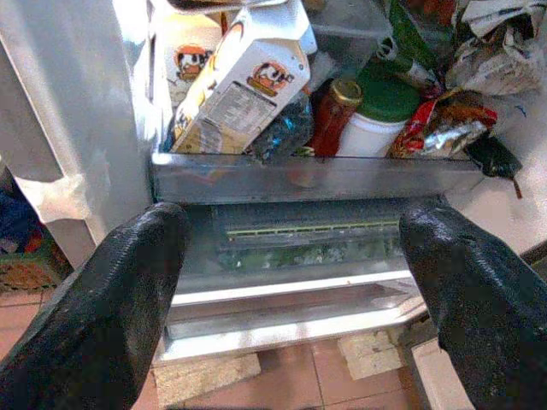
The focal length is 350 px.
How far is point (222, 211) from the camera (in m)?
0.467
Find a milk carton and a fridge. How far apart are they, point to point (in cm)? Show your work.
Milk carton: pixel (257, 68), depth ≈ 30.4 cm
Fridge: pixel (291, 262), depth ≈ 45.9 cm
Difference in the image plane ≈ 19.8 cm
Depth difference = 45.9 − 30.4 = 15.5 cm
Total distance = √(difference in the image plane² + depth difference²) = √(19.8² + 15.5²) = 25.1 cm
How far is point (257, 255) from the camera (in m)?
0.454
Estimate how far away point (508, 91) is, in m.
0.405
